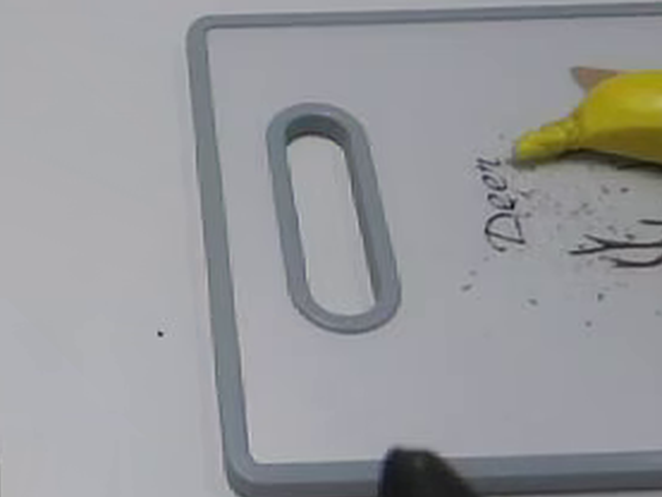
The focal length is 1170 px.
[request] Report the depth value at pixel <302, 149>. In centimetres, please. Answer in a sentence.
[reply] The distance between the lens and pixel <302, 149> is 47.2 cm.
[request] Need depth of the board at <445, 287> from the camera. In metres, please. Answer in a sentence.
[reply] Looking through the camera, the board at <445, 287> is about 0.430 m away.
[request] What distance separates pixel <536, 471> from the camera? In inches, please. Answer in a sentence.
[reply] The z-distance from the camera to pixel <536, 471> is 15.2 in.
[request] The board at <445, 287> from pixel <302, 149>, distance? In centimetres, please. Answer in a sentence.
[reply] The distance from the board at <445, 287> to pixel <302, 149> is 8.6 cm.
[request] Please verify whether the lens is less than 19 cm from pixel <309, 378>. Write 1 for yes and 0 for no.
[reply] 0
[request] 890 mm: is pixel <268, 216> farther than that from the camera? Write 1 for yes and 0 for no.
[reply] 0
